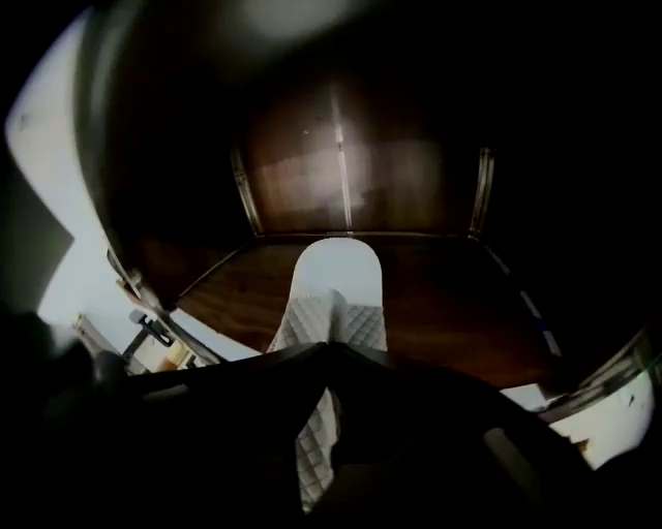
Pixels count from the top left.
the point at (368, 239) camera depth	41.5 centimeters
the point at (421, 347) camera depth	15.1 centimeters
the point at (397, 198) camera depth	37.4 centimeters
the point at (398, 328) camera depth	18.0 centimeters
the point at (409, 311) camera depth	19.9 centimeters
